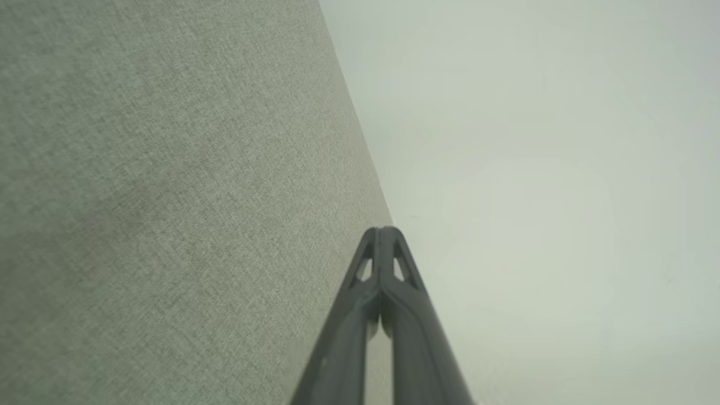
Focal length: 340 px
Depth-wise, the spot at 701,129 or the spot at 40,207: which comes first?
Answer:
The spot at 40,207 is closest.
Let me know whether the spot at 706,128 is farther from the camera than 10 inches. True or false?
Answer:
true
i need the depth for the spot at 92,294
Roughly is fine.
Answer:
Close to 4 inches.
What's the front-to-back distance from the spot at 207,29 to the spot at 454,46, relative to the camera? Roughly is fine.
Answer:
The gap is 13 inches.
Estimate the camera's range to the spot at 610,101. Roughly is fine.
Answer:
It's about 19 inches away.
how far apart the spot at 92,294 and the spot at 706,128
Roughly is fine.
Answer:
It's about 28 inches.
